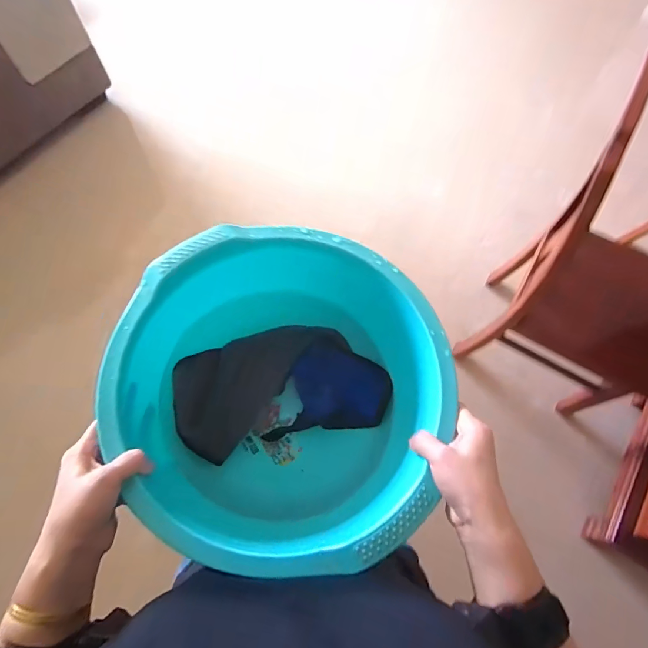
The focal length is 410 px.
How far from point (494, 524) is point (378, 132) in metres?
1.99

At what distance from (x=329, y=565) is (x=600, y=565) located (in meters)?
1.49

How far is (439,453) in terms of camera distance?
36.3cm

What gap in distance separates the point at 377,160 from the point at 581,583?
190.1 cm

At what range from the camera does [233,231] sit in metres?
0.47

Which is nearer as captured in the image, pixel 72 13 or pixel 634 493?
pixel 634 493

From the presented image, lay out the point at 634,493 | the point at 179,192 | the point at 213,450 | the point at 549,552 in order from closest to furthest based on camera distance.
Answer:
the point at 213,450 → the point at 634,493 → the point at 549,552 → the point at 179,192

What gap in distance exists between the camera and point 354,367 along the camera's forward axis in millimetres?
539

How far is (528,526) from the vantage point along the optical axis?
1.48 m

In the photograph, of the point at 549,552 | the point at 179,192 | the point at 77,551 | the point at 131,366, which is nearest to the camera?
the point at 77,551

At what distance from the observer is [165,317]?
0.47m

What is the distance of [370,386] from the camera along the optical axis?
20.91 inches

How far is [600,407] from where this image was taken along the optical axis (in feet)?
5.21

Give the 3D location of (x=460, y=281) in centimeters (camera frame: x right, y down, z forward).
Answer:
(60.1, -18.4, 181.6)

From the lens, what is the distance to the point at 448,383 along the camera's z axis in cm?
41.1

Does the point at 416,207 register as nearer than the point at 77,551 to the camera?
No

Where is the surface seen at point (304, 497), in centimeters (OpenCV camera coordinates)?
(-2.4, 21.6, 50.3)

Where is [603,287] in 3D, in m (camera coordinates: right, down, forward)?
(0.981, -0.128, 1.445)

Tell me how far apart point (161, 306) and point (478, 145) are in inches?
73.69

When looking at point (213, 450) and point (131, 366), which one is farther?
point (213, 450)

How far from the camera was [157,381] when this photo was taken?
47.9cm

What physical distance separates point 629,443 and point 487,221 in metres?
0.99

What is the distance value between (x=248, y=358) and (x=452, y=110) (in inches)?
71.39
